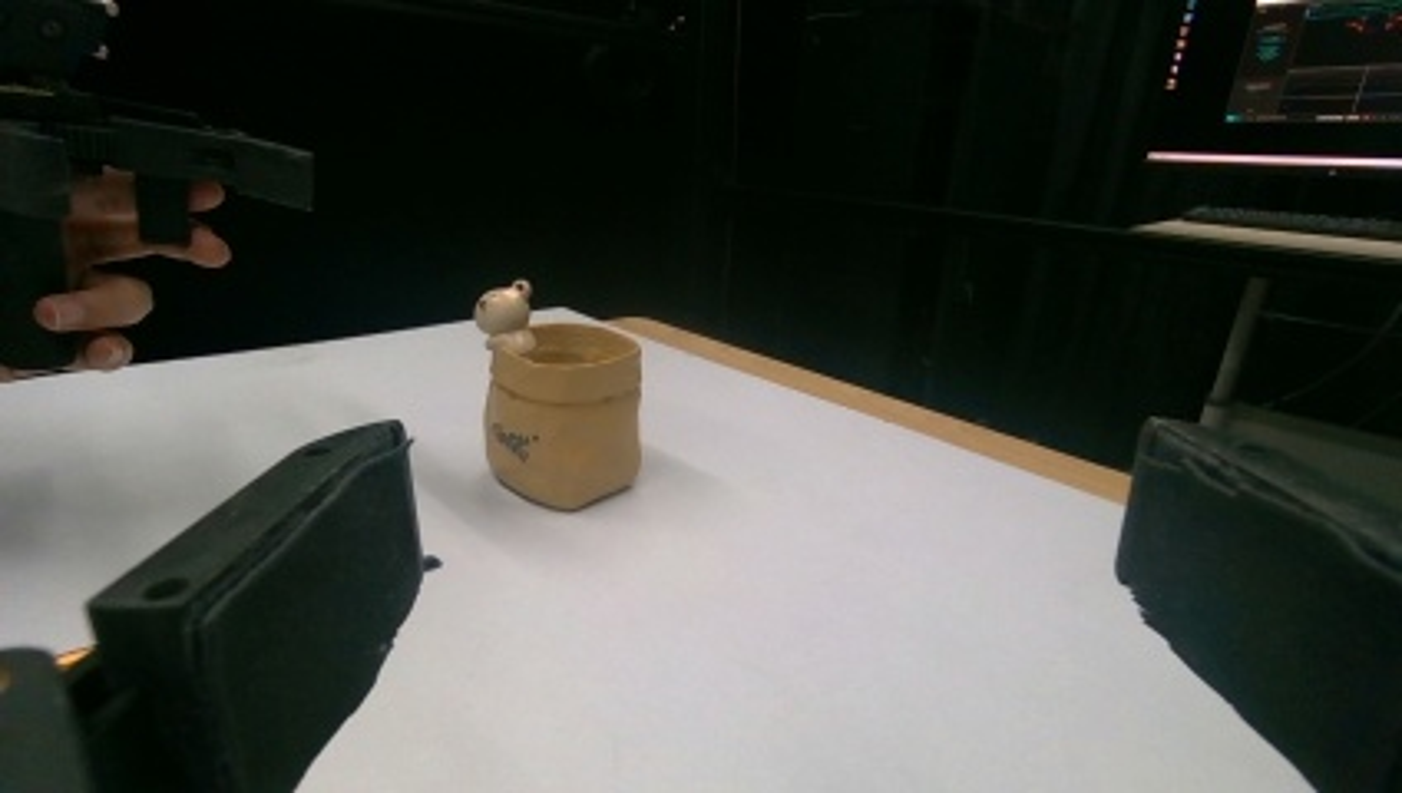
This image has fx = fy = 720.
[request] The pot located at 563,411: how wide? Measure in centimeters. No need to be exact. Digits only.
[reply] 8
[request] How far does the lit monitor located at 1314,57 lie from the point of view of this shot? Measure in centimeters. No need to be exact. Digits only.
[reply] 124
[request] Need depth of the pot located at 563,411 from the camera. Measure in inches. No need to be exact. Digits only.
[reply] 13
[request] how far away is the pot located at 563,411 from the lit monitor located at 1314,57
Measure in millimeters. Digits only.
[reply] 1561
